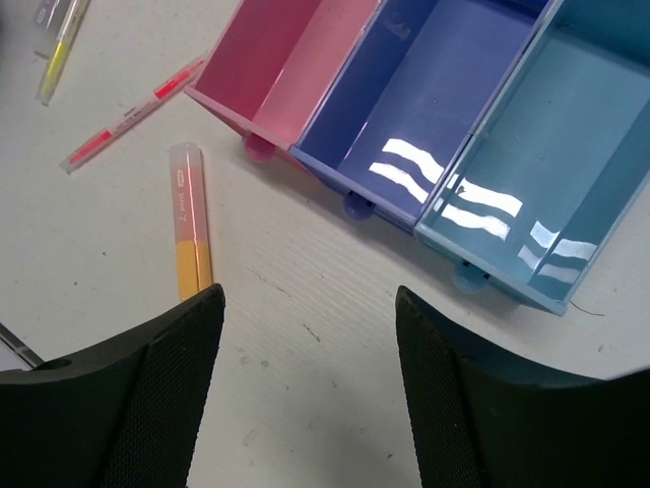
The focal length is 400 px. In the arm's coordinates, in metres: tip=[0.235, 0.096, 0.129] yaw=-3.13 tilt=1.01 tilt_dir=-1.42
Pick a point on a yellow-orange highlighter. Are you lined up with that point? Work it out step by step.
Yellow-orange highlighter: at (193, 261)
Going straight down, the gripper lands at: (355, 294)
Offset right in the picture: about -0.112 m
Offset up in the picture: about 0.022 m
Picture right, in the arm's axes = (cos(yaw), sin(yaw)) = (cos(-3.13), sin(-3.13)) = (-1.000, -0.012)
Picture up, in the arm's axes = (-sin(yaw), cos(yaw)) = (0.012, -1.000)
Move = offset right * picture right + offset up * picture up = -0.112 * (-1.000, -0.012) + 0.022 * (0.012, -1.000) = (0.112, -0.021) m
Target = tip + move = (0.235, 0.096) + (0.112, -0.021) = (0.347, 0.075) m
Length of the move = sqrt(0.112^2 + (-0.021)^2) = 0.114 m
Lined up (within 0.02 m)? 0.114 >= 0.02, so no
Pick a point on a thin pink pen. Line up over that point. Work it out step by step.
Thin pink pen: at (95, 144)
Going straight down, the gripper lands at: (355, 294)
Offset right in the picture: about -0.211 m
Offset up in the picture: about 0.119 m
Picture right, in the arm's axes = (cos(yaw), sin(yaw)) = (cos(-3.13), sin(-3.13)) = (-1.000, -0.012)
Picture up, in the arm's axes = (-sin(yaw), cos(yaw)) = (0.012, -1.000)
Move = offset right * picture right + offset up * picture up = -0.211 * (-1.000, -0.012) + 0.119 * (0.012, -1.000) = (0.212, -0.116) m
Target = tip + move = (0.235, 0.096) + (0.212, -0.116) = (0.447, -0.020) m
Length of the move = sqrt(0.212^2 + (-0.116)^2) = 0.242 m
Lined up already (within 0.02 m)? 0.242 >= 0.02, so no
